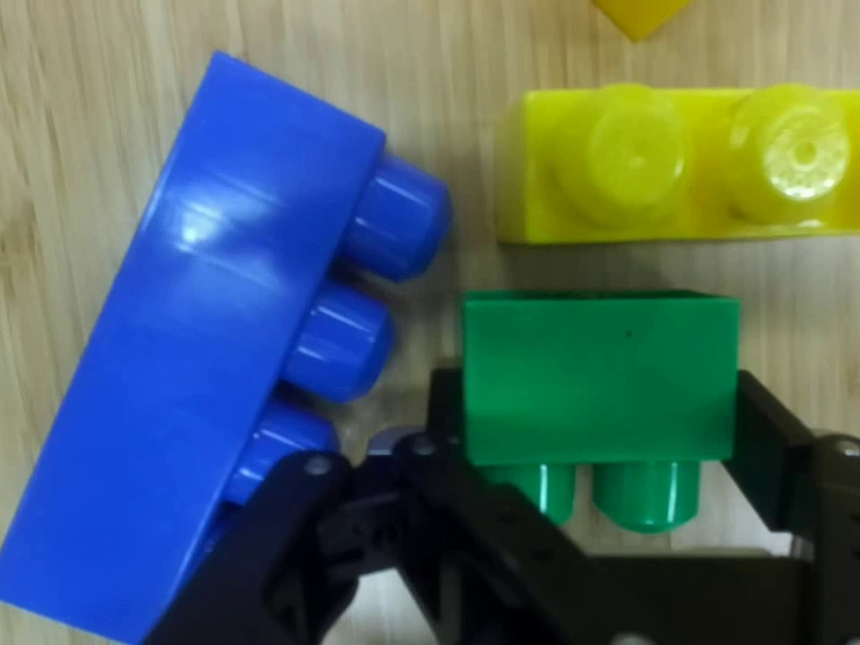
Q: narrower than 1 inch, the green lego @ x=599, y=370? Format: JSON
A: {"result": false}
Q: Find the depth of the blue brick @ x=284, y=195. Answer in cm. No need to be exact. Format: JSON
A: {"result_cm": 14}
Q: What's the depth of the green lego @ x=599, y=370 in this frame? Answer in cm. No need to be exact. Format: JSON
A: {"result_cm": 14}
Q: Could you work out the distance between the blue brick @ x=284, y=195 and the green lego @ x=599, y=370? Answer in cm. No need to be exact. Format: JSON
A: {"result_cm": 8}
